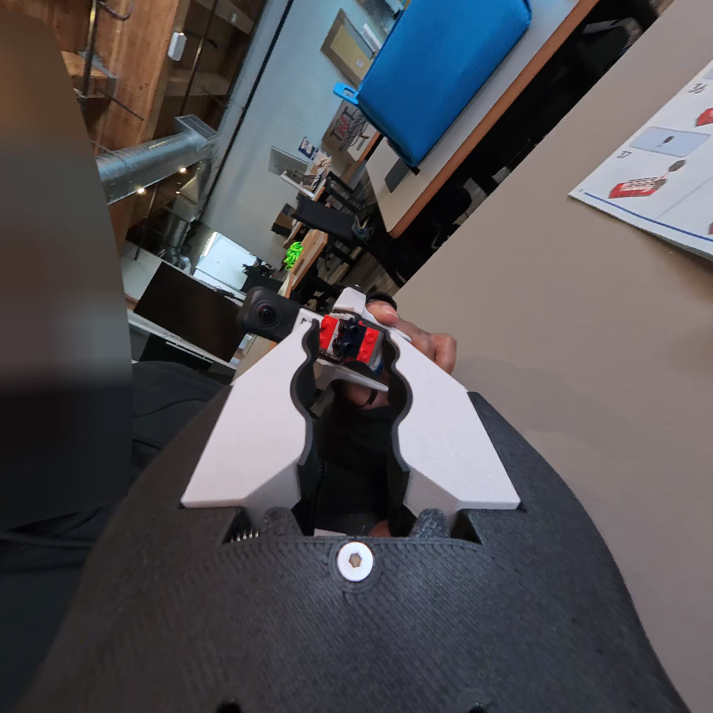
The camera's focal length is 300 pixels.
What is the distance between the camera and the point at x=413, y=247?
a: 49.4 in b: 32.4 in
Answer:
a
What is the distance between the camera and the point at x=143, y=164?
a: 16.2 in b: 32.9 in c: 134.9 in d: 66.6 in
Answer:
c
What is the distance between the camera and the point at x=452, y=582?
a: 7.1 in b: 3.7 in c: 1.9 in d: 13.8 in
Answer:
c
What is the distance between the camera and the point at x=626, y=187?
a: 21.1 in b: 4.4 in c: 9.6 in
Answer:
c
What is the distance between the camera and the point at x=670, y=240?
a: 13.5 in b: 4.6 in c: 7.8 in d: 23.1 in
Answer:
c
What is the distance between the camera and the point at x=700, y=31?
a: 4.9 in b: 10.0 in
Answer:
b
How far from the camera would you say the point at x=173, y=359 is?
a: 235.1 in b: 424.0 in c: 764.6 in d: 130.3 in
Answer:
d
